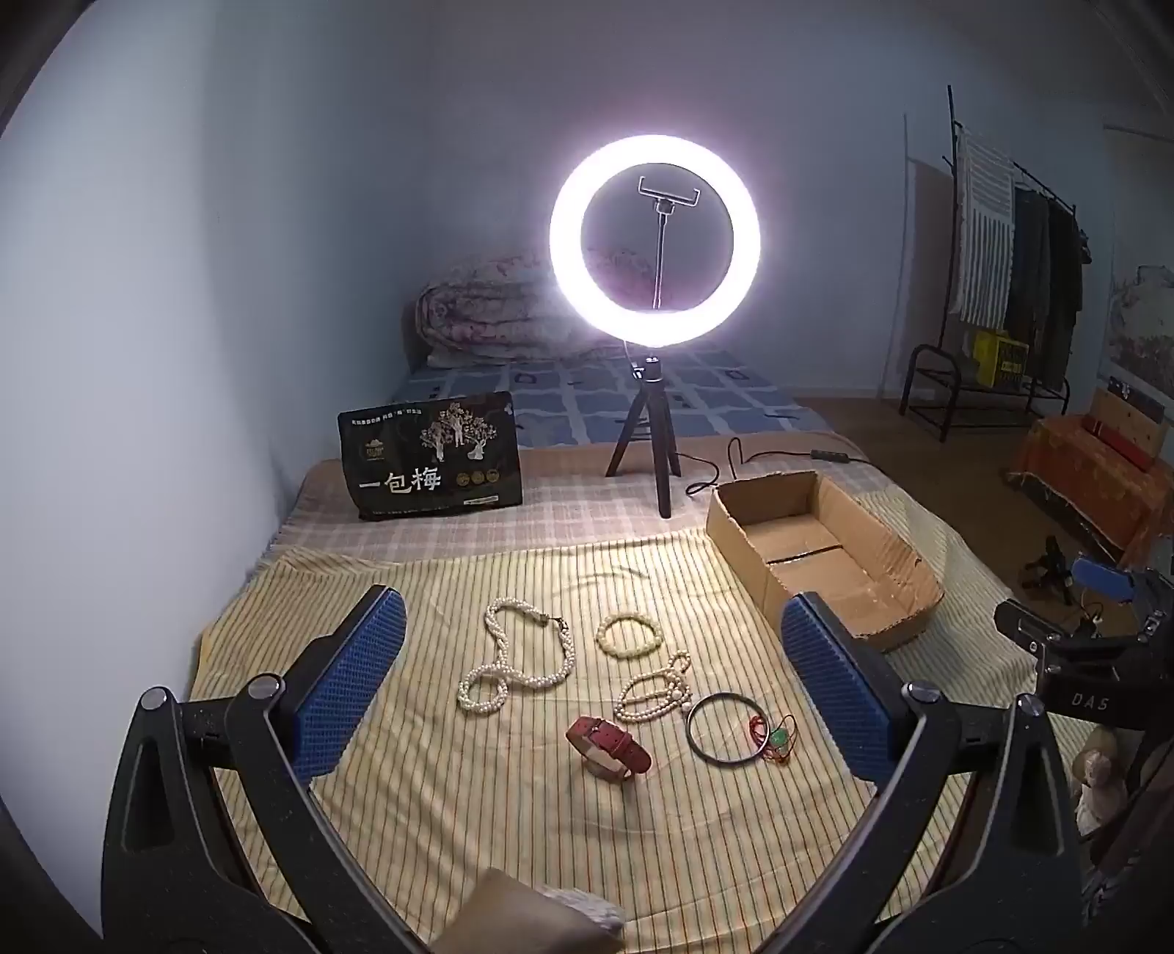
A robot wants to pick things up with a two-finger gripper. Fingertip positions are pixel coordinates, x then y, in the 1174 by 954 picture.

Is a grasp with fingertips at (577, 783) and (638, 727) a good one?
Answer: Yes

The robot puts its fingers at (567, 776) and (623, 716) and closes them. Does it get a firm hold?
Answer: Yes

